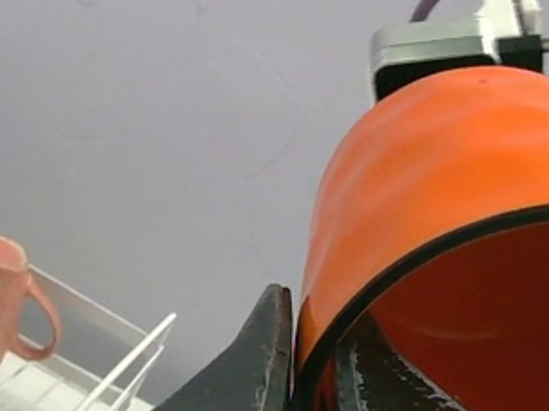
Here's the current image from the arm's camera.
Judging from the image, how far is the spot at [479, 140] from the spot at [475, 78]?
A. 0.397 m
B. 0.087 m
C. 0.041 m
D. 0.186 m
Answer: C.
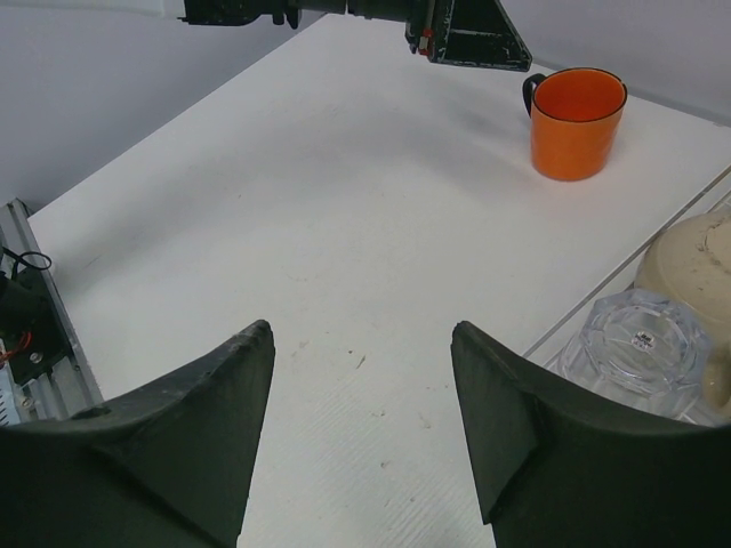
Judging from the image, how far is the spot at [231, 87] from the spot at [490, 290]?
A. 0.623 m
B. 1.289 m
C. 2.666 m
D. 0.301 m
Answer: A.
